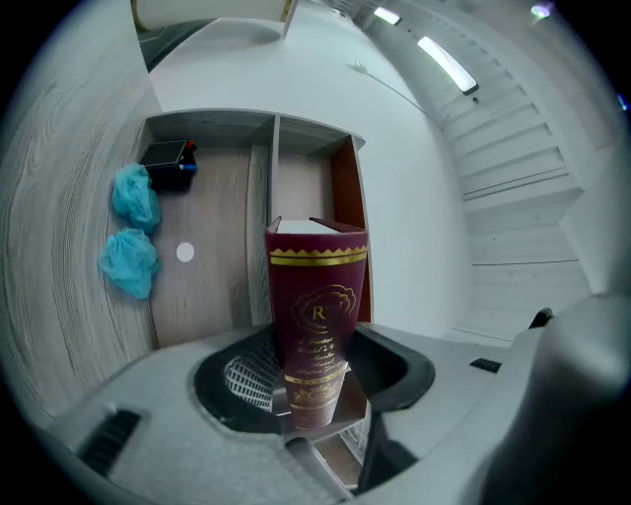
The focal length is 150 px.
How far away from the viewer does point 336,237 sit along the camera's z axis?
57mm

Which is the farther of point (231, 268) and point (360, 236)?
point (231, 268)

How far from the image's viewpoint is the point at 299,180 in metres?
0.428

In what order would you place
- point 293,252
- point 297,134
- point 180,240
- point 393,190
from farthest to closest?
point 393,190 > point 297,134 > point 180,240 > point 293,252

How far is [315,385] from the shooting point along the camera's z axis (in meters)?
0.076

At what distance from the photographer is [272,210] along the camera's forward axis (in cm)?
25.5

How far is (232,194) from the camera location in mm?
345

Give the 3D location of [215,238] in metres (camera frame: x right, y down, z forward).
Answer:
(-0.249, -0.031, 0.328)

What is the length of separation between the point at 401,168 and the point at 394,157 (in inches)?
2.61

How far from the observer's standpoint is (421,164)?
2.449 ft

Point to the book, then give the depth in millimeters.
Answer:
[315, 296], 59 millimeters

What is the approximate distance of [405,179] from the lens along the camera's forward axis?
2.134 ft

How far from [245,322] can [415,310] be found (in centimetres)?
72.5

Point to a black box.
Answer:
[167, 162]

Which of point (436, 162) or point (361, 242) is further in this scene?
point (436, 162)

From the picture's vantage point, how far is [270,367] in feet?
0.227

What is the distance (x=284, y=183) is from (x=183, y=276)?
36.8cm

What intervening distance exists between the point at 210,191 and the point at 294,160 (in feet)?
0.865

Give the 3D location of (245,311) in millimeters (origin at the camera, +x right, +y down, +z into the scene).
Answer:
(-179, 153, 339)
